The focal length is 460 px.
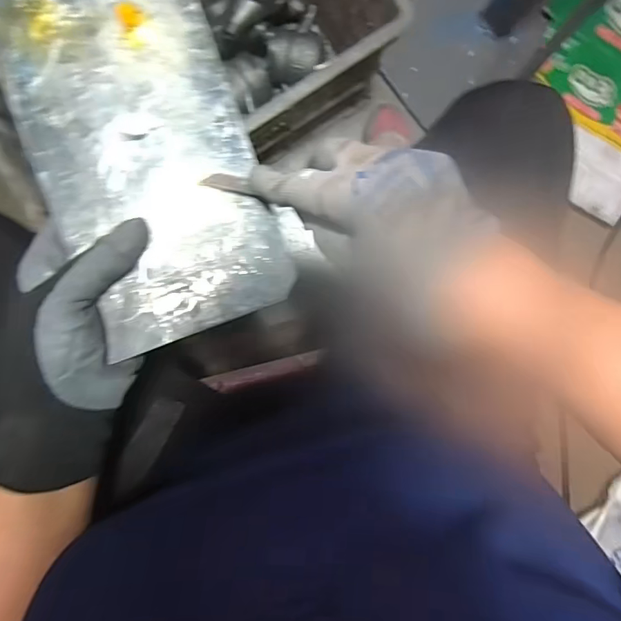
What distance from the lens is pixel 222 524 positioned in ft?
0.715

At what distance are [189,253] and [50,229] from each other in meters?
0.076

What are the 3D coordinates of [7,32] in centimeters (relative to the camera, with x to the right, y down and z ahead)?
(-16.7, -15.4, 25.0)

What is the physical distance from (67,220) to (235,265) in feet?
0.314

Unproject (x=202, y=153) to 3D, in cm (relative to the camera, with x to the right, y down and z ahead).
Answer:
(-6.5, -9.6, 27.4)

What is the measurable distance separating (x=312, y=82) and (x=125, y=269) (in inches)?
12.95

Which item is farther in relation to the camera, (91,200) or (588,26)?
(588,26)

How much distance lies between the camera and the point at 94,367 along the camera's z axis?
253 mm

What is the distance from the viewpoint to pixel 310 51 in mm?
639

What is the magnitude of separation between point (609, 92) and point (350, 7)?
0.462 meters

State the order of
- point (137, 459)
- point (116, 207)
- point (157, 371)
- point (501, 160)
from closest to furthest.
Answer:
point (116, 207), point (501, 160), point (137, 459), point (157, 371)

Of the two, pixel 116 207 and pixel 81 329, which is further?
pixel 116 207

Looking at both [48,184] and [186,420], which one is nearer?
[48,184]

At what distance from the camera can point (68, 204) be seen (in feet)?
0.851

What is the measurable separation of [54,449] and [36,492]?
0.94 inches

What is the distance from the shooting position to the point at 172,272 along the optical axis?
27.2cm

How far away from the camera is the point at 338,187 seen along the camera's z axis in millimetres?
214

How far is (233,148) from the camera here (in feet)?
0.916

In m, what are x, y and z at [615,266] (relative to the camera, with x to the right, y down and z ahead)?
(0.499, -0.074, 0.727)

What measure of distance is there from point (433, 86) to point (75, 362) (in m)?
0.688

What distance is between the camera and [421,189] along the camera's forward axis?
214mm

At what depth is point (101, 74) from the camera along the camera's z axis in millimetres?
264

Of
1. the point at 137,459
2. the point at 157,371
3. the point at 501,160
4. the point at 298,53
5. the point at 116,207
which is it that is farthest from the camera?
the point at 298,53
